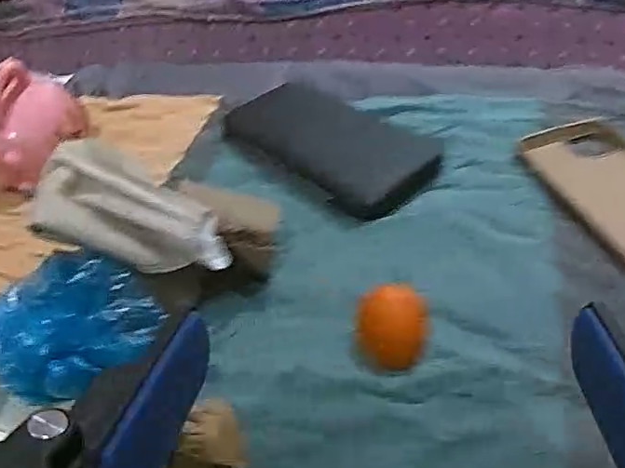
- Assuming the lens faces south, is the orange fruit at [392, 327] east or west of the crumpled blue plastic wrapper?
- west
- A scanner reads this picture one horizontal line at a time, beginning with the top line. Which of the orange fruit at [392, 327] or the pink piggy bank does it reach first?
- the pink piggy bank
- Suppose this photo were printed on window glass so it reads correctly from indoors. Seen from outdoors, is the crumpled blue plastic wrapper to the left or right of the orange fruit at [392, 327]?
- right
